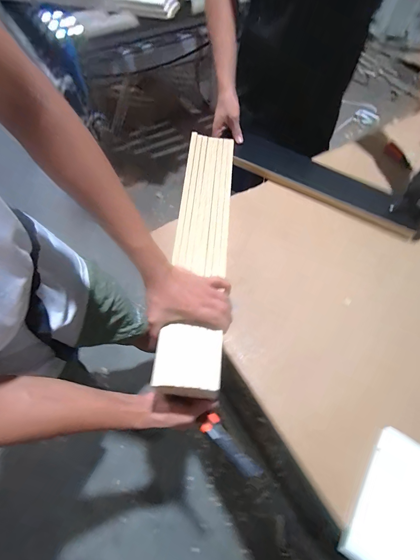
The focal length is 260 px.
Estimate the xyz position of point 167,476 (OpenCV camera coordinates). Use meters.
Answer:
(-0.176, 0.830, 1.032)

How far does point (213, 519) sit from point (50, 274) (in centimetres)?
112.9

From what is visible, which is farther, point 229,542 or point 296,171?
point 229,542

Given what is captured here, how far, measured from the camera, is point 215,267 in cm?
49.5

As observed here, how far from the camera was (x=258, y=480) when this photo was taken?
1.022 meters

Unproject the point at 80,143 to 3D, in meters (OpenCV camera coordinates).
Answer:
(-0.151, -0.157, 0.336)

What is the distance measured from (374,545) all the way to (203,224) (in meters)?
0.594

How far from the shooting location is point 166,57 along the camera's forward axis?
2222 mm

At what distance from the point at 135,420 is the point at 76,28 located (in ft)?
4.421

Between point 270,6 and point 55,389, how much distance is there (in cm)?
127.4

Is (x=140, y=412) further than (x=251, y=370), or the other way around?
(x=251, y=370)

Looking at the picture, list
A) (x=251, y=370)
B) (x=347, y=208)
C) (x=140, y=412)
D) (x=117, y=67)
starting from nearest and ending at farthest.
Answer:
(x=140, y=412) → (x=251, y=370) → (x=347, y=208) → (x=117, y=67)

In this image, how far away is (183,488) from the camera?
1.004 m

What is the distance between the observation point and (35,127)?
30.5 cm

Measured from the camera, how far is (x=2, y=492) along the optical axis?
1.127 m

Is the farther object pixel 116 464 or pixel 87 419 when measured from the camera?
pixel 116 464

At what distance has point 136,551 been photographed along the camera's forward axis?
3.201 ft

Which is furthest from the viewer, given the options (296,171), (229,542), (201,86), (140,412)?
(201,86)

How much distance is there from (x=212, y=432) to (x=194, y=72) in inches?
110.83

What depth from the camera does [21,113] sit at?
29.5 centimetres

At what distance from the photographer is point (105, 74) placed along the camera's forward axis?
1.834 metres

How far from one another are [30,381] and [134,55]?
2286 millimetres

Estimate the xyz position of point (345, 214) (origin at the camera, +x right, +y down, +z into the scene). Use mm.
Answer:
(365, -168, 715)
